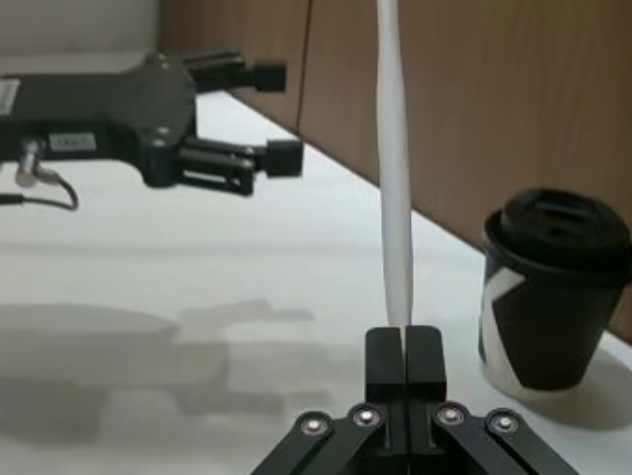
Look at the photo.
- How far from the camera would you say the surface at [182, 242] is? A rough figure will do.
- 571 mm.
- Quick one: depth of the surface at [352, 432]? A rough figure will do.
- 149 mm.
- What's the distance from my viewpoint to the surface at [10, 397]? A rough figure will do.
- 414 mm.
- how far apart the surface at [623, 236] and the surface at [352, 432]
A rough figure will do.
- 302 mm.
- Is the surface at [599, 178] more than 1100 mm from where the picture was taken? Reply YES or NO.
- NO.
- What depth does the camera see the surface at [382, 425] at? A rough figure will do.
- 151 mm.
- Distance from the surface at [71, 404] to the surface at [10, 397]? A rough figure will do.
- 35 mm.
